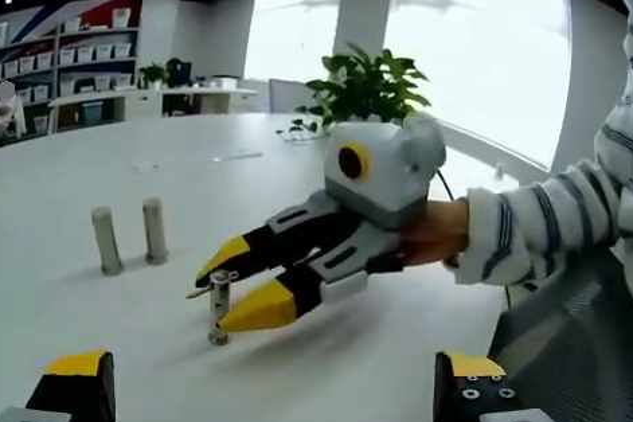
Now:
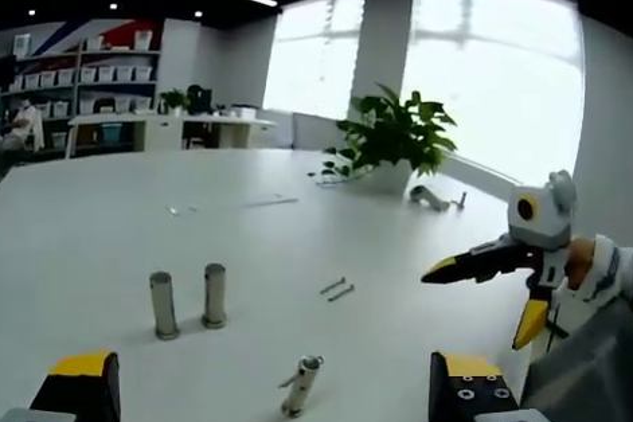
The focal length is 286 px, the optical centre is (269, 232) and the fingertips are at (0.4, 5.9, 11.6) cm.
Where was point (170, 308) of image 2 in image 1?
[113, 245]
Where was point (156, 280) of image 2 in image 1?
[97, 217]
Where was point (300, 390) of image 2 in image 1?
[216, 308]
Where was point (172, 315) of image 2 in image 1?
[115, 251]
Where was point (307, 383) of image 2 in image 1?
[221, 300]
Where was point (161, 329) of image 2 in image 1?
[107, 266]
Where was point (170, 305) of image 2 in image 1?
[112, 242]
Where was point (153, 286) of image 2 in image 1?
[95, 224]
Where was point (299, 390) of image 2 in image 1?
[215, 308]
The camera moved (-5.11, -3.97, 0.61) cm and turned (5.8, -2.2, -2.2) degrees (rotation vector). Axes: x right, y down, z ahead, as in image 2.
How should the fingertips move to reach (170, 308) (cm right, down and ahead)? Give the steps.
Same point in image 1: (113, 245)
Lens distortion: too large to triangulate
Depth ≈ 23.7 cm
Right of the camera ≈ -8.8 cm
Down from the camera ≈ 6.8 cm
Offset = (right, down, depth) - fingertips = (-8.8, 6.8, 23.7) - (0.4, 5.9, 11.6) = (-9.2, 0.9, 12.1) cm
If I closed now, would that point be between the fingertips? no
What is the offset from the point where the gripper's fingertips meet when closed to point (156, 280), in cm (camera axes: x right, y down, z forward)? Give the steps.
Same point in image 1: (97, 217)
Lens distortion: too large to triangulate
Depth ≈ 22.4 cm
Right of the camera ≈ -9.5 cm
Down from the camera ≈ 4.0 cm
Offset = (right, down, depth) - fingertips = (-9.5, 4.0, 22.4) - (0.4, 5.9, 11.6) = (-9.9, -1.9, 10.8) cm
If I closed now, would that point be between the fingertips? no
